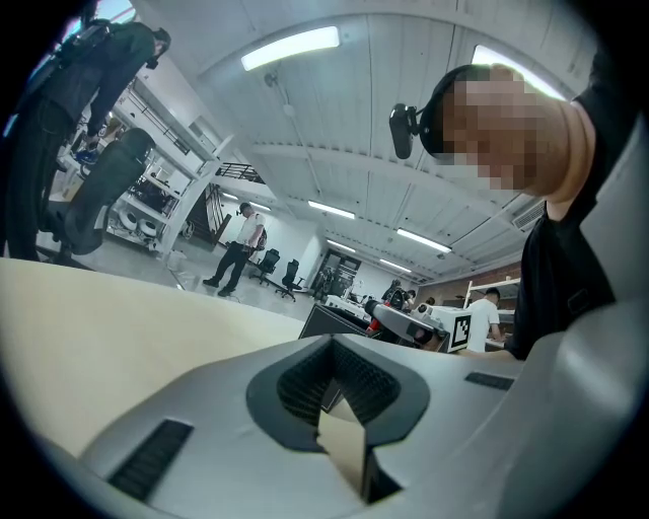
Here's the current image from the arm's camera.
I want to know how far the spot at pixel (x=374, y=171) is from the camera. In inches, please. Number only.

81.1

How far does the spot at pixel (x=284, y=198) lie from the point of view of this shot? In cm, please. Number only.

447.2

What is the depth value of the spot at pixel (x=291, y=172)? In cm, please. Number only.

329.9

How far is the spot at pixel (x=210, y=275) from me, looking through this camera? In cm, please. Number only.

252.1

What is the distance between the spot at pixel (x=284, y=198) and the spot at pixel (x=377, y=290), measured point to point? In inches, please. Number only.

160.6

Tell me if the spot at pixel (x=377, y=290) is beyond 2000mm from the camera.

yes

